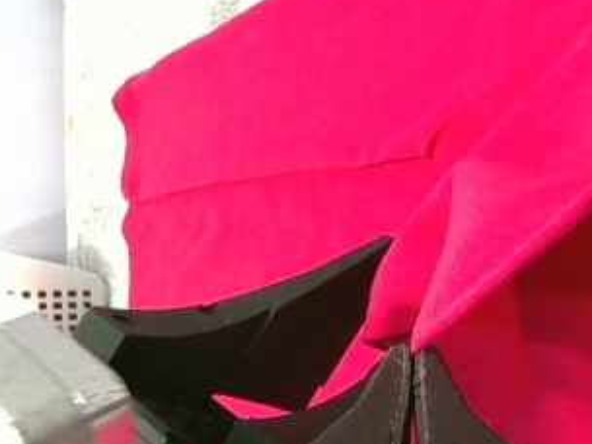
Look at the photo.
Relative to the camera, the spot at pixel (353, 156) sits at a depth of 369 mm.
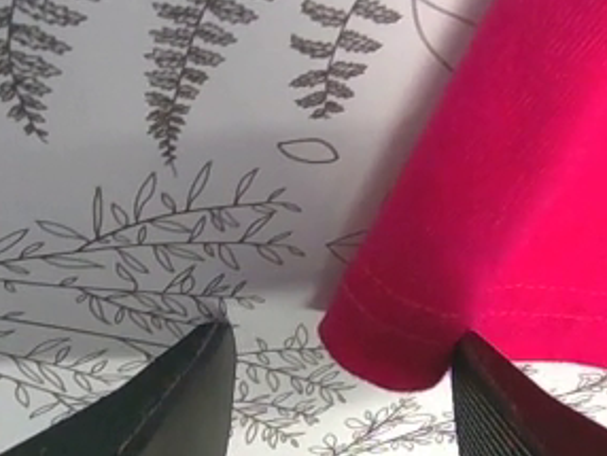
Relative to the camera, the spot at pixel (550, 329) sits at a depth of 155 mm.
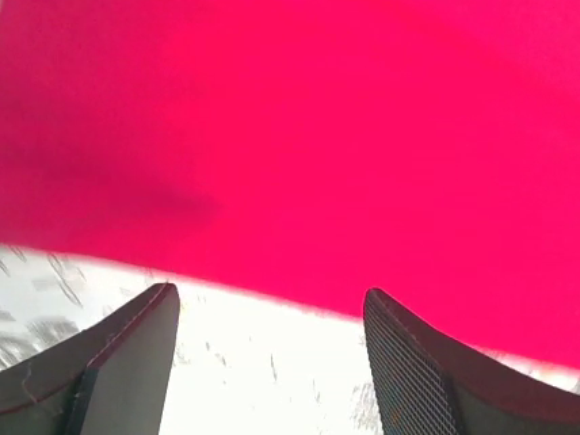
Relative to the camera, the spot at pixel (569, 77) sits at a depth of 250 mm.
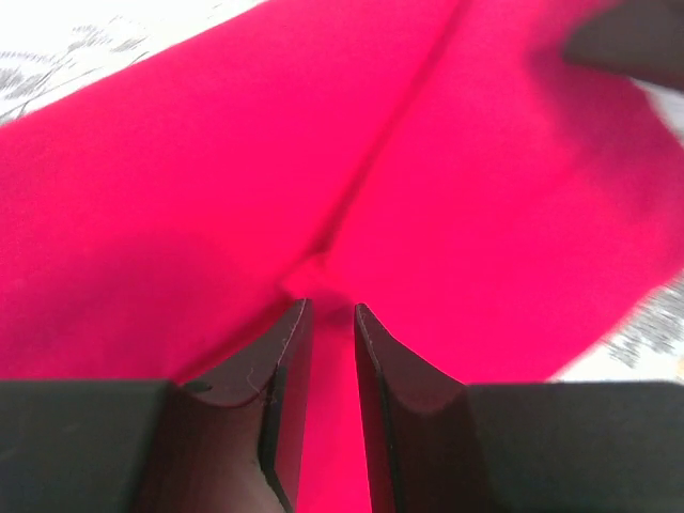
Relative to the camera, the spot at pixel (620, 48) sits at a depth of 168 mm.
